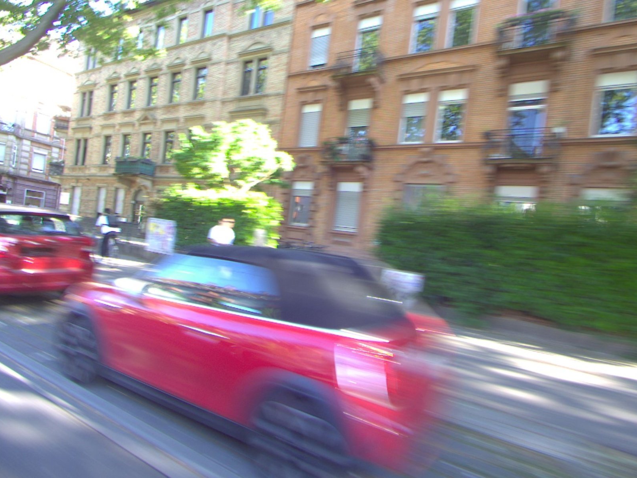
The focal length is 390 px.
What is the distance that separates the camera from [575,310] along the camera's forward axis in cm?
757

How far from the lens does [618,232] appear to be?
722 centimetres

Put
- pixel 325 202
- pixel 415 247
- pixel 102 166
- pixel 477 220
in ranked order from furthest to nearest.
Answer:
pixel 102 166 > pixel 325 202 > pixel 415 247 > pixel 477 220

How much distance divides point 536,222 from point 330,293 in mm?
6868

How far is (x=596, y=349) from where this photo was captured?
7.41m

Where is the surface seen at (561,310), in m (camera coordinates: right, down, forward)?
(4.75, 1.35, 7.66)

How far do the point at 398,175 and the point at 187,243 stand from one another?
28.5 feet

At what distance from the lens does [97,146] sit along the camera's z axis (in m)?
28.4

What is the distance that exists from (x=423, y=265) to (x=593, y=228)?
3360mm

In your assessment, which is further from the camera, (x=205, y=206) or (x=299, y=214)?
(x=299, y=214)

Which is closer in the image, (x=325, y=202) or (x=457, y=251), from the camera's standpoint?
(x=457, y=251)

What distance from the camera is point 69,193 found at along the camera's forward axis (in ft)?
100

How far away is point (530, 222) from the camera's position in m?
7.95

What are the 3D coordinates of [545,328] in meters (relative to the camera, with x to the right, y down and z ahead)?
(4.58, 1.74, 7.90)

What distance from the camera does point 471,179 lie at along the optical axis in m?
14.9

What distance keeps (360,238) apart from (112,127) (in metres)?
20.6

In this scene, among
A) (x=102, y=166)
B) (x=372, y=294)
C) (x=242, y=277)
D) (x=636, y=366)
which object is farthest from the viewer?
(x=102, y=166)

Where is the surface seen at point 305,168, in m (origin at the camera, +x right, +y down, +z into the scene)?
(-0.63, -3.25, 18.98)

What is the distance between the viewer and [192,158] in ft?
40.1

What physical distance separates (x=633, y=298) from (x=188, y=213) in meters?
11.8

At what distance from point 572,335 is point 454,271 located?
245 cm

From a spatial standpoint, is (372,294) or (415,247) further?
(415,247)

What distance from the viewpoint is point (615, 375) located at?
19.8ft
